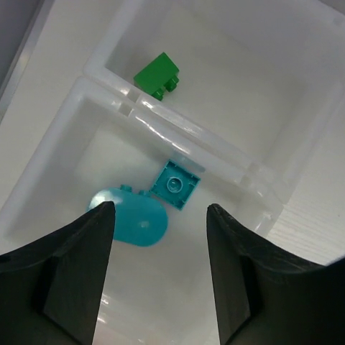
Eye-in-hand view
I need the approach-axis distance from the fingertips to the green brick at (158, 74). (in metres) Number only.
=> 0.119
